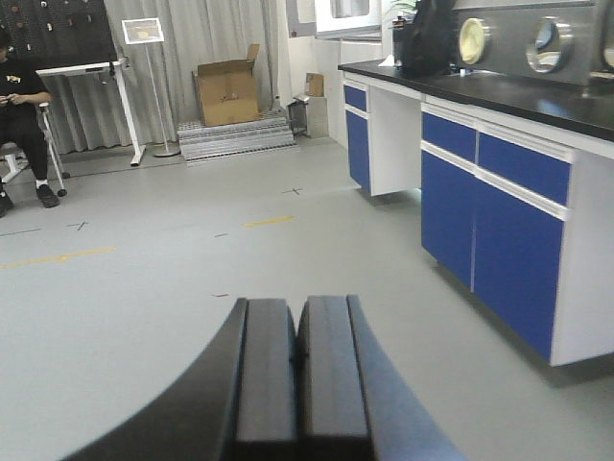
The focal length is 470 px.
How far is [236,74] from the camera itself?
13.539ft

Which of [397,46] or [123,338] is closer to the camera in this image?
[123,338]

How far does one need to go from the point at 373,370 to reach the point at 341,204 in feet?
8.850

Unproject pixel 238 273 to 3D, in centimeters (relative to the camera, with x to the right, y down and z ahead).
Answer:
(-26.1, 28.7, 209.9)

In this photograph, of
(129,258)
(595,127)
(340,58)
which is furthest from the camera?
(340,58)

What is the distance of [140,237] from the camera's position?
258.3 centimetres

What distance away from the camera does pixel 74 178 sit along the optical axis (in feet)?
12.532

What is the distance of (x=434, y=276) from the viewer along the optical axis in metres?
1.918

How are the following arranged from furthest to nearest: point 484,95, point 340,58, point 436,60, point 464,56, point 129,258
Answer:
1. point 340,58
2. point 129,258
3. point 436,60
4. point 464,56
5. point 484,95

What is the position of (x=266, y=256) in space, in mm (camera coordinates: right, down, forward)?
(-146, 227, 2227)

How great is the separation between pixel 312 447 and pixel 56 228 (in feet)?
10.185

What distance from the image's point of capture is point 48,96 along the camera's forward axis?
352.0 centimetres

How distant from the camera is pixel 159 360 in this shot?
1.588 metres

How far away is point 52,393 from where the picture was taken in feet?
4.897

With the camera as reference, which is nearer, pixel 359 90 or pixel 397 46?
pixel 397 46

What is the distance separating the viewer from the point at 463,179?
157.2cm

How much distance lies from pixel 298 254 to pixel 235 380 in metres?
2.139

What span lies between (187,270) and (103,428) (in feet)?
2.952

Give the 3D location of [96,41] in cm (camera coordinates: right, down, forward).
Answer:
(-155.5, -129.1, 369.4)

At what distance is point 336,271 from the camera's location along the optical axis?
203.3 cm

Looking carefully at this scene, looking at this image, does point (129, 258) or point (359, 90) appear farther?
point (359, 90)

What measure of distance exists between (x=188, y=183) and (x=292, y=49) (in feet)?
6.435

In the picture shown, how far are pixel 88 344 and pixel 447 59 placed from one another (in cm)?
171.2
